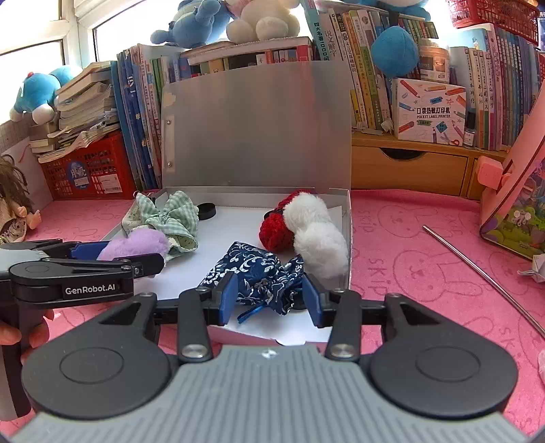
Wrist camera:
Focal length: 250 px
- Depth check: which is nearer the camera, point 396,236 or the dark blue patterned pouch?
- The dark blue patterned pouch is closer to the camera.
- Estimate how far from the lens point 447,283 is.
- Somewhere near 214 millimeters.
